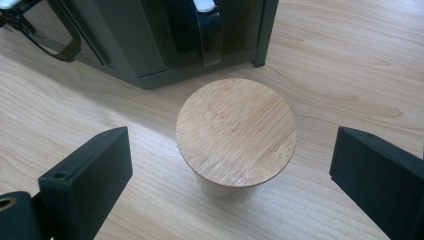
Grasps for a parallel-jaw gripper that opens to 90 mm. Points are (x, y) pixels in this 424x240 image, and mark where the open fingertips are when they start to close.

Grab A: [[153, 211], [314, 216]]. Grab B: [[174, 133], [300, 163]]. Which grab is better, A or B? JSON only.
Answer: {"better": "B", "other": "slips"}

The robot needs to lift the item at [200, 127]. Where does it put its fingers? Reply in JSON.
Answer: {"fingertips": [[168, 140], [302, 153]]}

